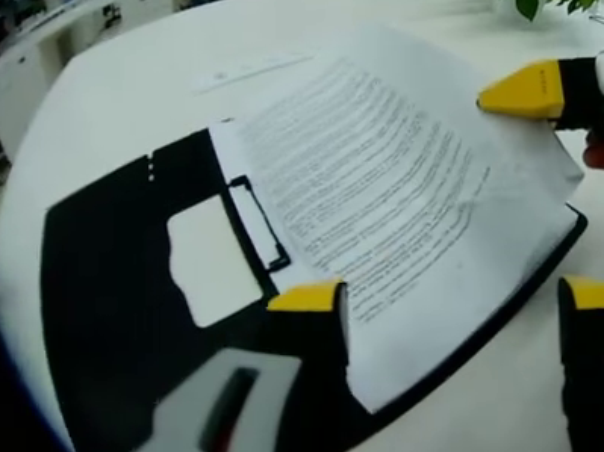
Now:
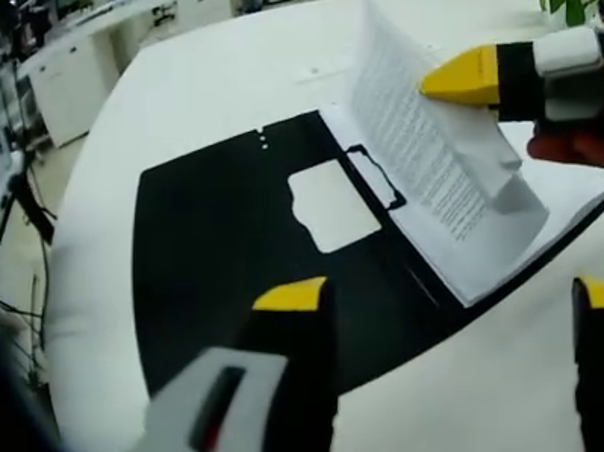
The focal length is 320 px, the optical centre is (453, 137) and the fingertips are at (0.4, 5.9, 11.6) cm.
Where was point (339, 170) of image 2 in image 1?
[222, 210]
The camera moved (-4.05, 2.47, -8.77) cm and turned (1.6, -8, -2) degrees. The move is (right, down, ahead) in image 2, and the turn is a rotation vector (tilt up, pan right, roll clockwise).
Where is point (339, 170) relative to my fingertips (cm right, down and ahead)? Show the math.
In image 1: (222, 210)
Lens distortion: too large to triangulate
Depth by eye: about 31.1 cm
Right of the camera: about -11.6 cm
Down from the camera: about 3.3 cm
Offset = (right, down, depth) - fingertips = (-11.6, 3.3, 31.1) - (0.4, 5.9, 11.6) = (-12.0, -2.6, 19.5) cm
If I closed now, would that point be between the fingertips? no
